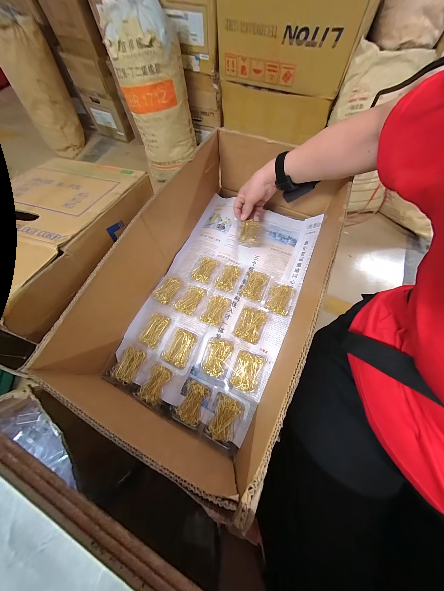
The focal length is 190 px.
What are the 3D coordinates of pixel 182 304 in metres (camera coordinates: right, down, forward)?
(-0.089, 0.021, 0.434)

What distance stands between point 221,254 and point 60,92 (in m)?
2.122

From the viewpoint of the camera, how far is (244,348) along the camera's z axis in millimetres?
405

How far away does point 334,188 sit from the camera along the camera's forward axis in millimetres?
445

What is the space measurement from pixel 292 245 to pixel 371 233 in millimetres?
1102

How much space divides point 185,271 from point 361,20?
1.261 metres

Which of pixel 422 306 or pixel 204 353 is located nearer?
pixel 422 306

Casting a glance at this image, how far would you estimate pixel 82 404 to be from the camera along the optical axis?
24.0cm

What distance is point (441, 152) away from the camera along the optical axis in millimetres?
162

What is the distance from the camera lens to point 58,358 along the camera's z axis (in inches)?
11.19

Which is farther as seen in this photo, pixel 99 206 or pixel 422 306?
pixel 99 206

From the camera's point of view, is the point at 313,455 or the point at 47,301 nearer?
the point at 313,455

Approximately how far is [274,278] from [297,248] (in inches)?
4.31

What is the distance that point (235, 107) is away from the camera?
1.135m

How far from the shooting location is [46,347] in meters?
0.263

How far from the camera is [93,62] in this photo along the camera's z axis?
1333 mm

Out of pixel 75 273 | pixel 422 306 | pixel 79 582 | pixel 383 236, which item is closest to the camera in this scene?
pixel 79 582

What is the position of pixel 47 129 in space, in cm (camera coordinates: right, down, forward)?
(-141.5, -135.0, 154.1)

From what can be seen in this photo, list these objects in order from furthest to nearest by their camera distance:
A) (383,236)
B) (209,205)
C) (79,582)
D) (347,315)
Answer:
(383,236), (209,205), (347,315), (79,582)

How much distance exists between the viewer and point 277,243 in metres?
0.508

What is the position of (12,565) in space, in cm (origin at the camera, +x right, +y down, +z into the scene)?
(-14.6, 18.8, 13.2)

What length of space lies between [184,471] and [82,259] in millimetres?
391

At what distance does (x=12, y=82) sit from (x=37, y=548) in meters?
2.508
